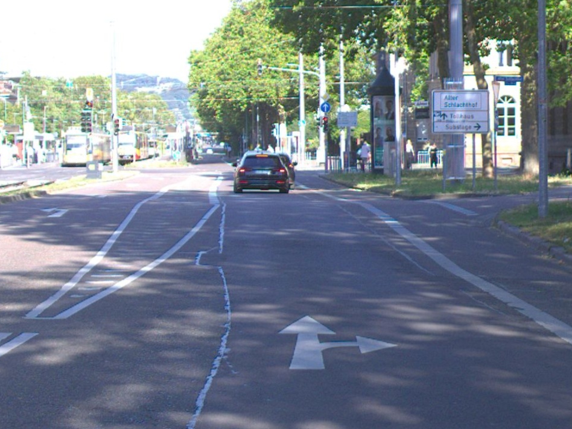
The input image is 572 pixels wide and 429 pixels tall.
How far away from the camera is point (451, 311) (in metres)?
20.5

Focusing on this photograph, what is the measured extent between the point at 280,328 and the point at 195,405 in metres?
5.43

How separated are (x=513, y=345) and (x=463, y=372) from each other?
2237 millimetres

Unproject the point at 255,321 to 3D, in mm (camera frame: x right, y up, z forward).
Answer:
(-277, -977, 18962)

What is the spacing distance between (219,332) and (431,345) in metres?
2.04

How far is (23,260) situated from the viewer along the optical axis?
27.8 metres

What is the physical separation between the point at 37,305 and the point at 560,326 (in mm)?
5033

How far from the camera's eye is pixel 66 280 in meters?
24.2

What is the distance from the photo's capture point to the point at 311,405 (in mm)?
12779

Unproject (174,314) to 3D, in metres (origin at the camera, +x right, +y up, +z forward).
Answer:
(-1.05, -0.93, 19.60)

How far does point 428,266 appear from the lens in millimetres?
28730

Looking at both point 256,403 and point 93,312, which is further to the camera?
point 93,312

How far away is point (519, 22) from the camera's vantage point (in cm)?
7647

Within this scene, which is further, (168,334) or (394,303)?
(394,303)

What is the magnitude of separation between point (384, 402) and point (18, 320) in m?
6.51

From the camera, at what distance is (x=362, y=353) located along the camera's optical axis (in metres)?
16.0

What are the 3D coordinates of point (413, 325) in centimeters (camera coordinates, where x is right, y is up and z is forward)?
(115, -100, 1869)

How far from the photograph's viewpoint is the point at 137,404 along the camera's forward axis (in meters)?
12.6

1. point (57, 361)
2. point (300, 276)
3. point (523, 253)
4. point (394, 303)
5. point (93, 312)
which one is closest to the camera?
point (57, 361)

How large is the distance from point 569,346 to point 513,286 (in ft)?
25.4

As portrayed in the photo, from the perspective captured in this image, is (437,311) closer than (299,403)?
No

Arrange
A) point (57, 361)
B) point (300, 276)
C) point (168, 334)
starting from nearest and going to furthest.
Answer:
point (57, 361)
point (168, 334)
point (300, 276)

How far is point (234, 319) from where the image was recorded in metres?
19.1
